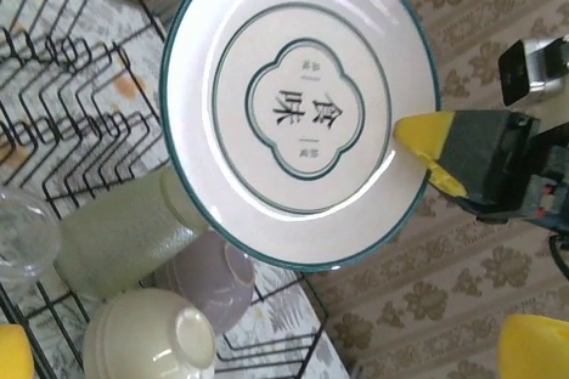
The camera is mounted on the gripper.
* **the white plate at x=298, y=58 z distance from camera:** 0.30 m.
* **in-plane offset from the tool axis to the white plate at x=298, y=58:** Right: 0.03 m, up: 0.00 m.
